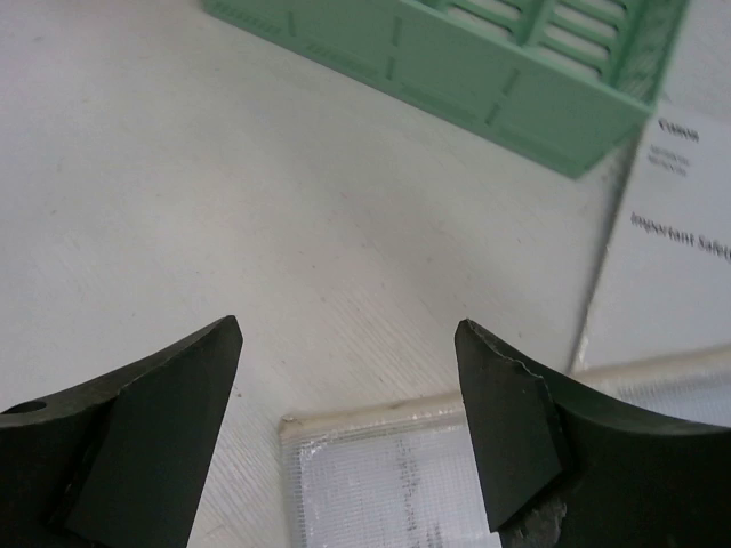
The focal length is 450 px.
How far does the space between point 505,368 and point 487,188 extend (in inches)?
10.05

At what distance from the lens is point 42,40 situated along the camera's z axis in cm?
33.9

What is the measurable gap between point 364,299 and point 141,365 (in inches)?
8.39

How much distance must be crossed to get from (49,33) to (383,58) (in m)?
0.259

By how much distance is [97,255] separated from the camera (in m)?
0.305

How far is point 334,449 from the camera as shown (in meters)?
0.286

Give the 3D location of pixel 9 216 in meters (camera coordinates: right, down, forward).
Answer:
(-0.248, -0.045, 0.307)

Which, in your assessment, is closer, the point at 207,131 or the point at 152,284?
the point at 152,284

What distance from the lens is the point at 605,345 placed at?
30.6 cm

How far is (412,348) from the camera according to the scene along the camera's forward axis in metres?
0.303

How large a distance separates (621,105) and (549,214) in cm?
9.2

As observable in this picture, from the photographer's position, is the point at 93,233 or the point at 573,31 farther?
the point at 573,31

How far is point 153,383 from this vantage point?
91mm

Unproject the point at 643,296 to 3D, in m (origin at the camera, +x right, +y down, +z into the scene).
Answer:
(0.192, 0.011, 0.307)

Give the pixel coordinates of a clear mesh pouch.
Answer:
(434, 480)

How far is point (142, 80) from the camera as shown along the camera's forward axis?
1.104 ft

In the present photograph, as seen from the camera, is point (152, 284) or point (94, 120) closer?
point (152, 284)

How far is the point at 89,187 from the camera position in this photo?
0.315 metres
